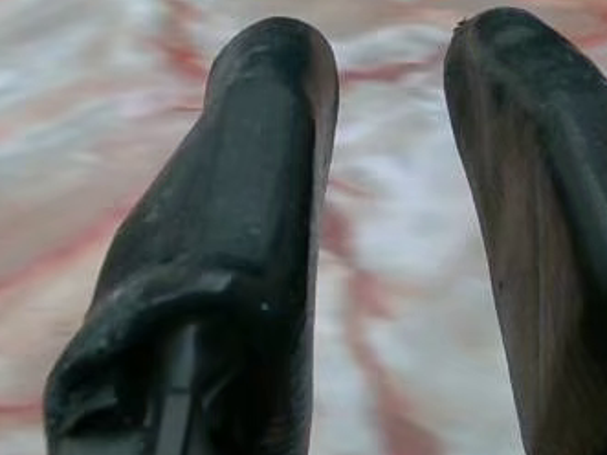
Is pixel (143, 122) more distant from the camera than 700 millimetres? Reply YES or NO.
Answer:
NO.
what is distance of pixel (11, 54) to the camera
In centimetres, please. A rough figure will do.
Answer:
44
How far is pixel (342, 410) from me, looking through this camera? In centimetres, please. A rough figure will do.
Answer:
21
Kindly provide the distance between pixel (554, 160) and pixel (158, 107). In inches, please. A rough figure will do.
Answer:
12
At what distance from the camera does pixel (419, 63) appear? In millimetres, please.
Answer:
331
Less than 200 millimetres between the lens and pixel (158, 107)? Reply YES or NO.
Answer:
NO.
